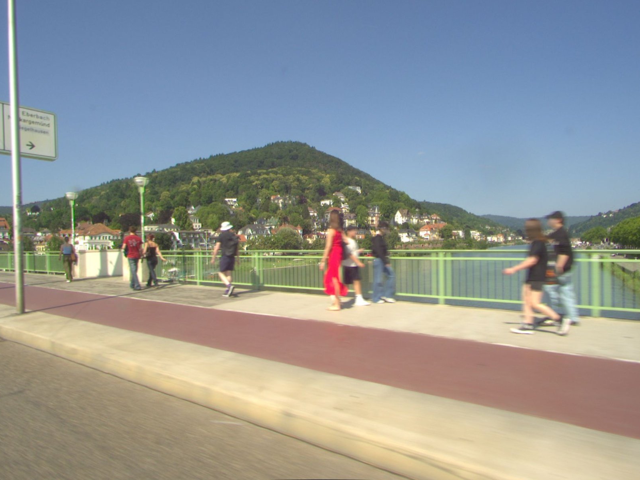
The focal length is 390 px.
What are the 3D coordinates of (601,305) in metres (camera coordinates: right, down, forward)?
(4.51, 1.01, 6.30)

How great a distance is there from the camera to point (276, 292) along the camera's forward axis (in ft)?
33.4

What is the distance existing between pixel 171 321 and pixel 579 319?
21.6 ft

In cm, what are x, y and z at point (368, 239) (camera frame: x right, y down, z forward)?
(99, -2, 810)

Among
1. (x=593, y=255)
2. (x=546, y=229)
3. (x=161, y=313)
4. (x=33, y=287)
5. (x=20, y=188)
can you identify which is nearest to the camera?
(x=546, y=229)

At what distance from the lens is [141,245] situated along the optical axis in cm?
1161

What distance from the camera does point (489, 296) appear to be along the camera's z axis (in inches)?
291

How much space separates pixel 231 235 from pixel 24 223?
4.25m

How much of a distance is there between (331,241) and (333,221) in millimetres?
402

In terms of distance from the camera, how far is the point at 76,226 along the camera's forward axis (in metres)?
17.1

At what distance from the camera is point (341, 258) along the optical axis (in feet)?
24.2

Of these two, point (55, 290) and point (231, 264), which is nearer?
point (231, 264)

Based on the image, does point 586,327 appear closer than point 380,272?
Yes

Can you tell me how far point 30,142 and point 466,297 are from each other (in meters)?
14.2

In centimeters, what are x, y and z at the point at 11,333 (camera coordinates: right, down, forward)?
(-533, 154, 674)

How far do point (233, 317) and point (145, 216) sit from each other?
8394 millimetres

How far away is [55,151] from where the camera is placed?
13558mm

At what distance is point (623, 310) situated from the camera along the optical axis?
6092mm

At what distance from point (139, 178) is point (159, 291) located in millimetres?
4711

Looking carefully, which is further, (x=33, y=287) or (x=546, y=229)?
(x=33, y=287)

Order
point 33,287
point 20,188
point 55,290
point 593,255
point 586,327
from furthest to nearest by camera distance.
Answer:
point 33,287 > point 55,290 > point 20,188 > point 593,255 > point 586,327

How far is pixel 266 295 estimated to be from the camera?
9583 millimetres

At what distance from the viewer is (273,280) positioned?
10356 mm
